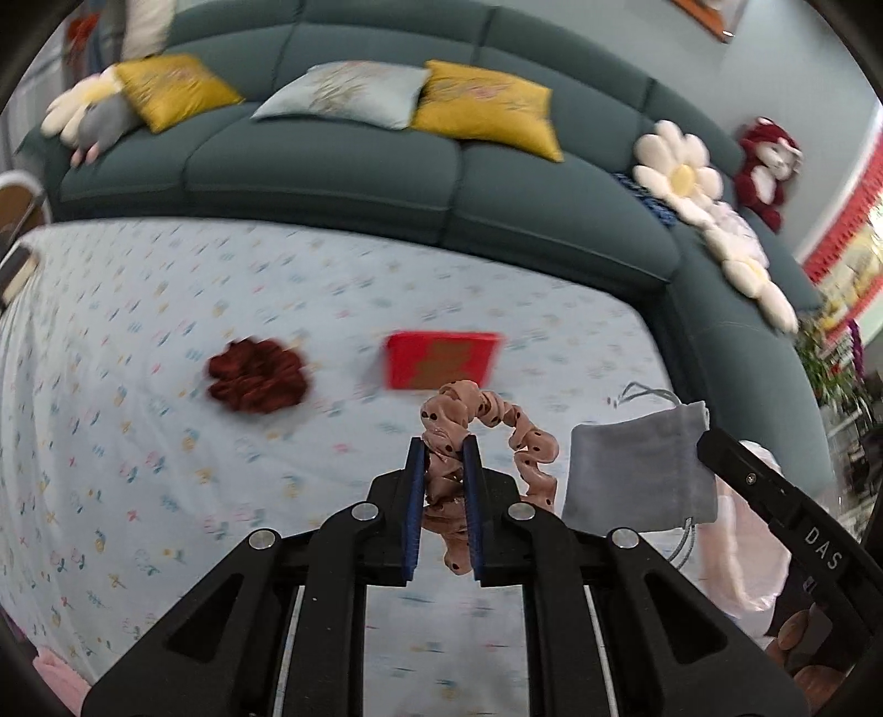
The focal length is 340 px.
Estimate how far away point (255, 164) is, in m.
0.61
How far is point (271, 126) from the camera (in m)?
0.64
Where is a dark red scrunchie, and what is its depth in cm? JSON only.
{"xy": [259, 376], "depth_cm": 23.9}
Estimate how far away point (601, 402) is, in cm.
33.5
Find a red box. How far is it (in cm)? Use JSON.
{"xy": [421, 359], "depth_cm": 27.2}
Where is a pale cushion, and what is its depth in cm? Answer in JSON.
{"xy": [372, 93], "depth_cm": 66.6}
